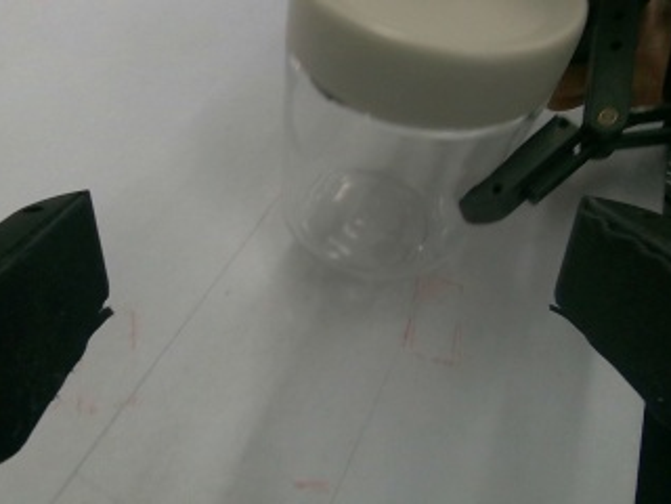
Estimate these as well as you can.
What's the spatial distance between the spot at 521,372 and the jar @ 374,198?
About 0.117 metres

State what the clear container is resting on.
The clear container is resting on a white surface with faint lines and red marks.

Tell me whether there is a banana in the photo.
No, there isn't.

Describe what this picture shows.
A clear jar with an off-white lid stands on a white surface marked with faint lines, with dark gripper fingers at the left and right edges and another black mechanical gripper beside the jar.

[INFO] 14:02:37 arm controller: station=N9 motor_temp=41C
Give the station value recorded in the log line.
N9

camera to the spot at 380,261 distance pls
About 0.240 metres

